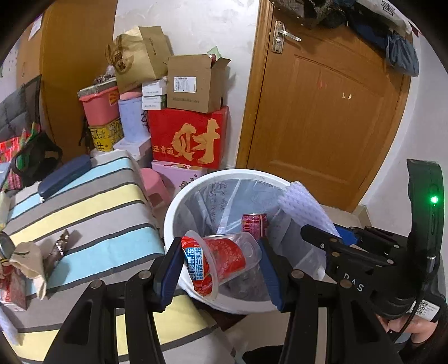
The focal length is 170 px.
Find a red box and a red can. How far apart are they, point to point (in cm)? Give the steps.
Red box: pixel (188, 138), depth ≈ 81.6 cm
Red can: pixel (254, 224), depth ≈ 30.7 cm
Difference in the image plane ≈ 40.8 cm
Depth difference = 81.6 - 30.7 = 50.9 cm
Distance = √(difference in the image plane² + depth difference²) = √(40.8² + 50.9²) = 65.2 cm
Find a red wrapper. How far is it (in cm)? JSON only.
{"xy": [201, 265], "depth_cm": 9.6}
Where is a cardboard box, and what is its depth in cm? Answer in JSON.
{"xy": [193, 84], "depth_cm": 61.1}
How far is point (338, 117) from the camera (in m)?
0.654
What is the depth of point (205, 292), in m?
0.094
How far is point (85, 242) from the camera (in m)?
0.176
